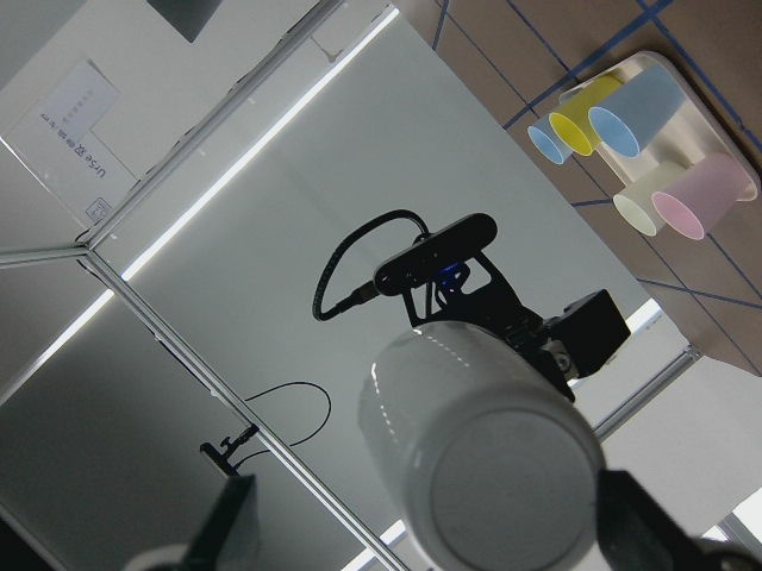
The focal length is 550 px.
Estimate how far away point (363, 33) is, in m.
2.375
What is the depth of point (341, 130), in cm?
242.7
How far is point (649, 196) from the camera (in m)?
0.735
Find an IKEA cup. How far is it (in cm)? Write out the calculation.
Pixel: (636, 112)
Opposite edges: (621, 87), (656, 134)
Size in pixels = √((656 - 621)² + (134 - 87)²) = 59 px
Actual size ≈ 6.4 cm
Depth = focal length · actual size / size in pixels = 550 · 6.4 / 59 = 59.7 cm
